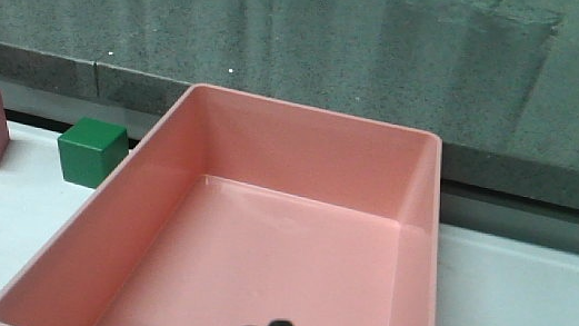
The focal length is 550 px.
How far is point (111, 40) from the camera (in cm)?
60.2
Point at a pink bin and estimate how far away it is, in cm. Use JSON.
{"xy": [257, 211], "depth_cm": 54.4}
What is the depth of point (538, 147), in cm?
52.4
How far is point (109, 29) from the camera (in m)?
0.626
